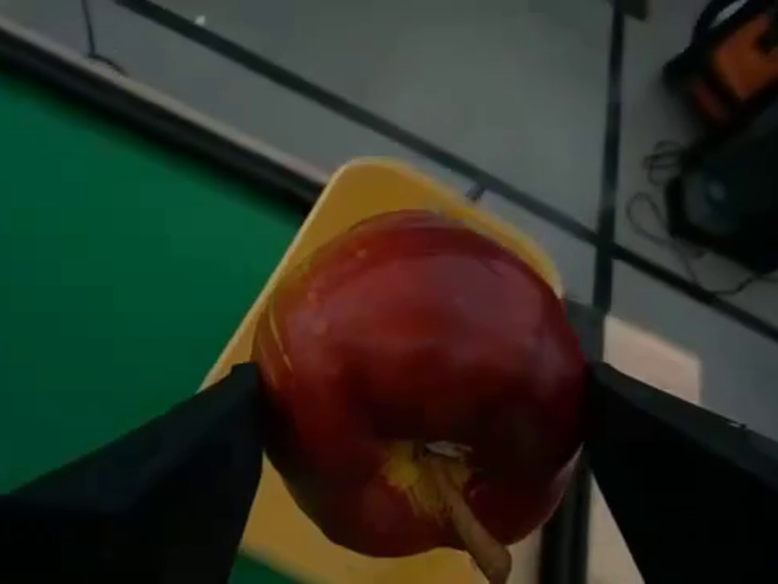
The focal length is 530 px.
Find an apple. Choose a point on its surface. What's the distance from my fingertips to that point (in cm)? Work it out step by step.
Where the fingertips would meet: pixel (428, 384), depth ≈ 10.9 cm
Apple: pixel (417, 354), depth ≈ 9.0 cm
Forward = object depth − fingertip depth = 9.0 − 10.9 = -1.9 cm
Right of the fingertips ≈ -0.4 cm
Down from the fingertips ≈ -0.8 cm
Total distance = √(forward² + right² + down²) = √((-1.9)² + (-0.4)² + (-0.8)²) = 2.1 cm
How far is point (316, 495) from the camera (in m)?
0.098
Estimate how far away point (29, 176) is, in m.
0.302
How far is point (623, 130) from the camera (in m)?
2.053
